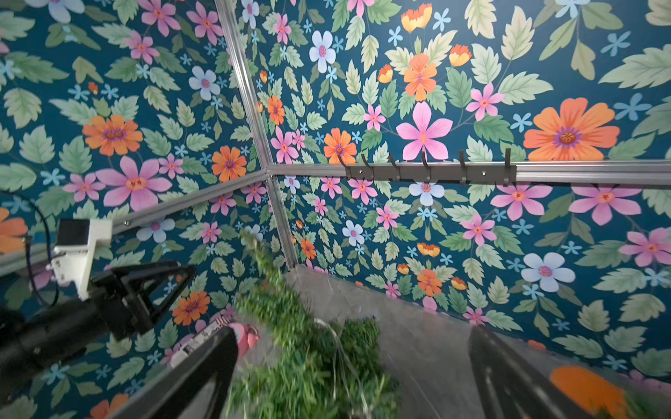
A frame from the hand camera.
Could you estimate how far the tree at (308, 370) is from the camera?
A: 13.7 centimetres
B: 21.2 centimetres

B

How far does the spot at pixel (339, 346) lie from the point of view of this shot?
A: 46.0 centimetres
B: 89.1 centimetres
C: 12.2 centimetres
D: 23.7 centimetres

D

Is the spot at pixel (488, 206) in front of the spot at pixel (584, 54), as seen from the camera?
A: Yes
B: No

B

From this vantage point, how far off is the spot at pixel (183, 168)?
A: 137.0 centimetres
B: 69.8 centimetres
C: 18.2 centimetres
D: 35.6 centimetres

B

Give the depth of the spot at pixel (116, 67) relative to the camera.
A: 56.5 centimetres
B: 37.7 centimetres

A

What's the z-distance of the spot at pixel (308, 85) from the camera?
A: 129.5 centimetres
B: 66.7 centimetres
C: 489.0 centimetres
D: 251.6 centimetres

B

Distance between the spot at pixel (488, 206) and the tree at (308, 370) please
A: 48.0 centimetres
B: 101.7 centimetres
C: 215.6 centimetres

A

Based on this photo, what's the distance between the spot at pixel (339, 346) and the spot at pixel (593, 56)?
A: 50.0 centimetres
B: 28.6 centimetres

A

